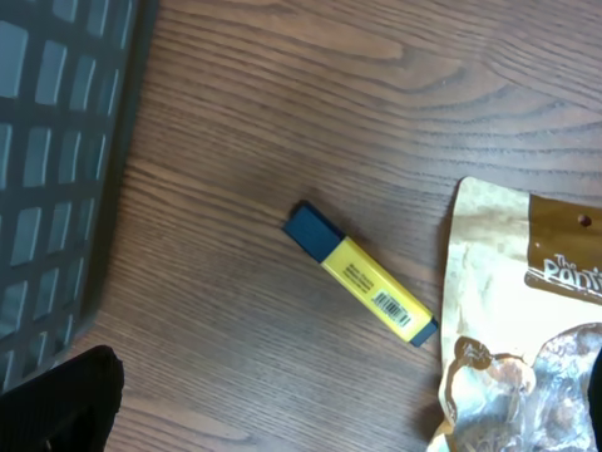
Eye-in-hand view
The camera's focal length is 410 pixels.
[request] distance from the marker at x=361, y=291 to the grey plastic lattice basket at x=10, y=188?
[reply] 0.183 meters or so.
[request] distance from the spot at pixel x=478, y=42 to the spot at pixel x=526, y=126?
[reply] 0.058 meters or so.
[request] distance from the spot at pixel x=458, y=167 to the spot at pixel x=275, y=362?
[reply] 0.180 meters or so.
